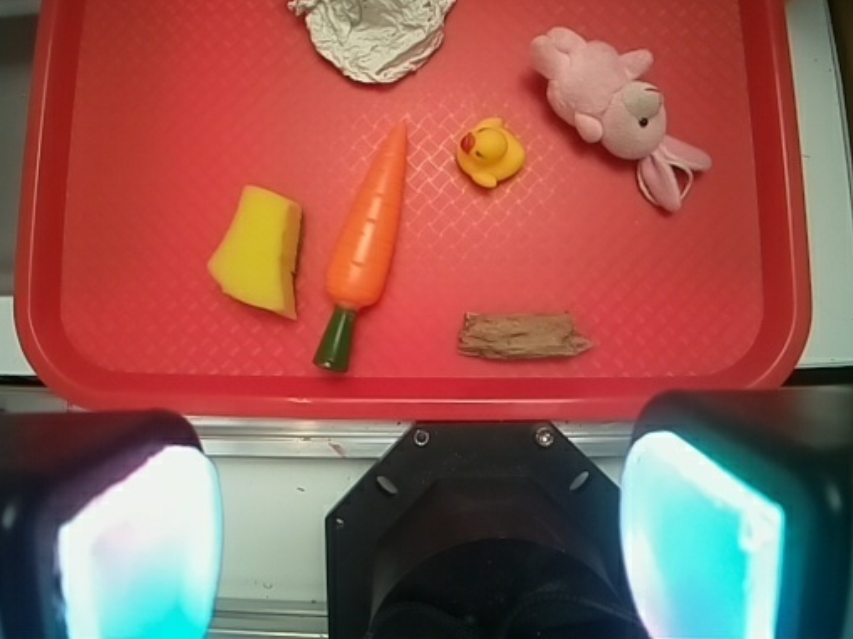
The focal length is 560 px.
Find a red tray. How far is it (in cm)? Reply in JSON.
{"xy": [47, 170], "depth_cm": 31.0}
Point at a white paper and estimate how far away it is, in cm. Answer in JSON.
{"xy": [371, 0], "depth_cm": 30.5}
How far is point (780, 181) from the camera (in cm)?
29.7
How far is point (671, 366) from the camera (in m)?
0.301
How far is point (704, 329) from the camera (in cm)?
30.4
